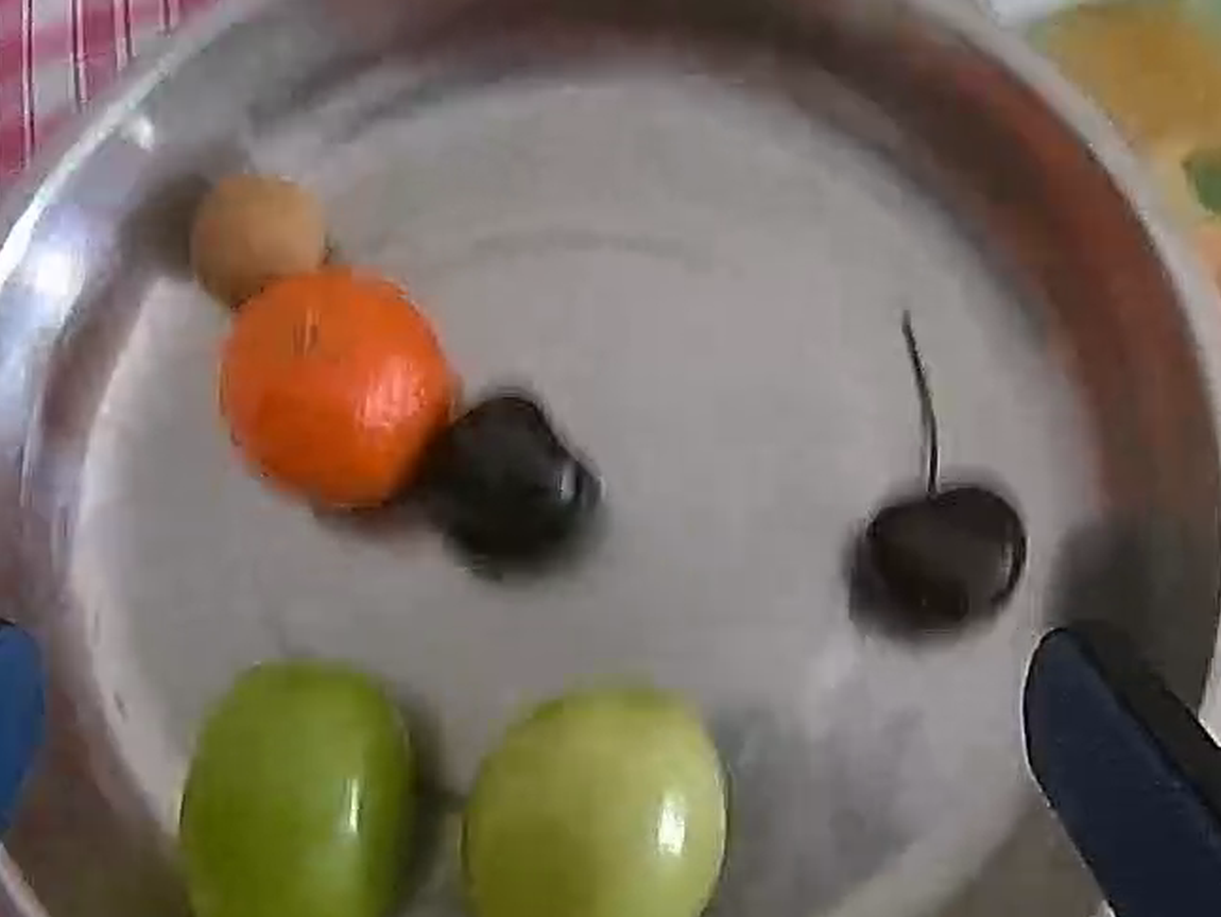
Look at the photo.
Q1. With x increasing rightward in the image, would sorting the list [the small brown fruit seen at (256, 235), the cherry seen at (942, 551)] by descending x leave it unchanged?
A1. no

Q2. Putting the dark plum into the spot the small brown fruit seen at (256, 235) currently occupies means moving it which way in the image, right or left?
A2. left

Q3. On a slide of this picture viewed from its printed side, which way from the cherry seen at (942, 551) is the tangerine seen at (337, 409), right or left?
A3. left

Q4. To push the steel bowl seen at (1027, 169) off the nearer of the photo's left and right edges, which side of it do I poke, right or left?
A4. left

